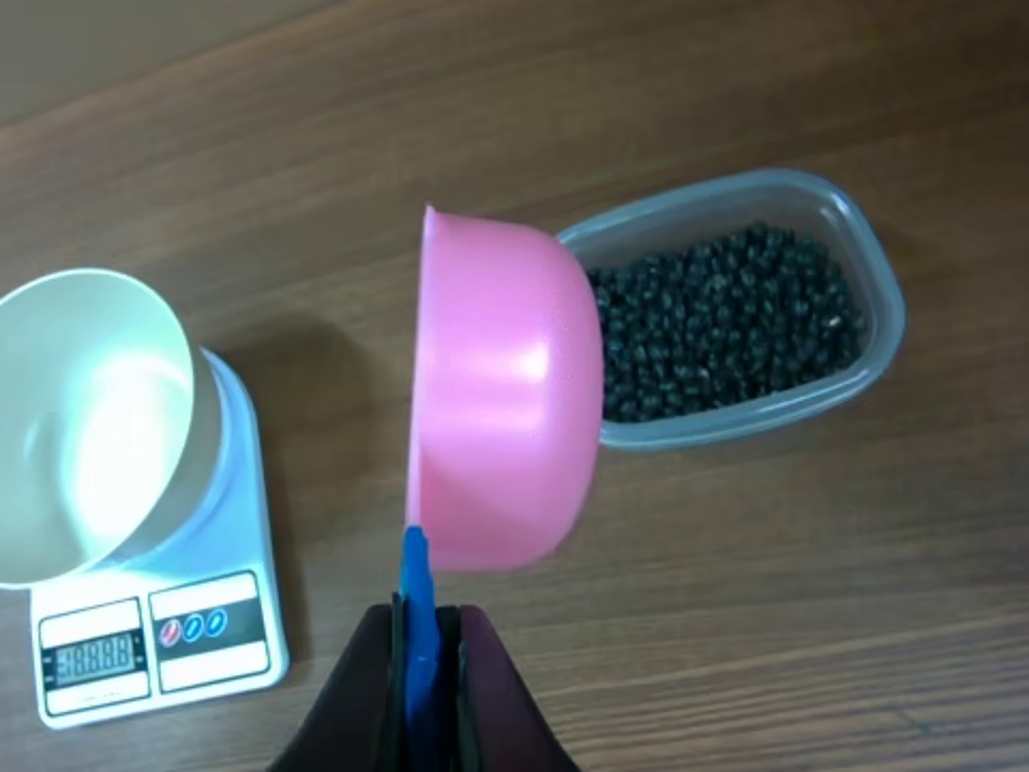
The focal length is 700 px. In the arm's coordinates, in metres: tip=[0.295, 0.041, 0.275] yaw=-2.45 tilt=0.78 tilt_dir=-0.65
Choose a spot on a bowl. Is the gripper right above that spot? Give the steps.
Bowl: at (785, 196)
Spot straight below the gripper: (549, 628)
Offset right in the picture ≈ 0.127 m
Offset up in the picture ≈ 0.199 m
Picture right, in the arm's axes = (cos(yaw), sin(yaw)) = (cos(-2.45), sin(-2.45)) = (-0.770, -0.638)
Picture up, in the arm's axes = (-sin(yaw), cos(yaw)) = (0.638, -0.770)
Move = offset right · picture right + offset up · picture up = 0.127 · (-0.770, -0.638) + 0.199 · (0.638, -0.770) = (0.029, -0.234) m
New position = tip + move = (0.295, 0.041) + (0.029, -0.234) = (0.324, -0.193) m
Distance to move = √(0.029² + (-0.234)²) = 0.236 m
Lined up (within 0.02 m)? 0.236 ≥ 0.02, so no
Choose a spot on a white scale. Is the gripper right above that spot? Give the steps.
White scale: at (157, 631)
Spot straight below the gripper: (549, 628)
Offset right in the picture ≈ -0.216 m
Offset up in the picture ≈ -0.004 m
Picture right, in the arm's axes = (cos(yaw), sin(yaw)) = (cos(-2.45), sin(-2.45)) = (-0.770, -0.638)
Picture up, in the arm's axes = (-sin(yaw), cos(yaw)) = (0.638, -0.770)
Move = offset right · picture right + offset up · picture up = -0.216 · (-0.770, -0.638) + (-0.004) · (0.638, -0.770) = (0.164, 0.141) m
New position = tip + move = (0.295, 0.041) + (0.164, 0.141) = (0.459, 0.182) m
Distance to move = √(0.164² + 0.141²) = 0.216 m
Lined up (within 0.02 m)? 0.216 ≥ 0.02, so no
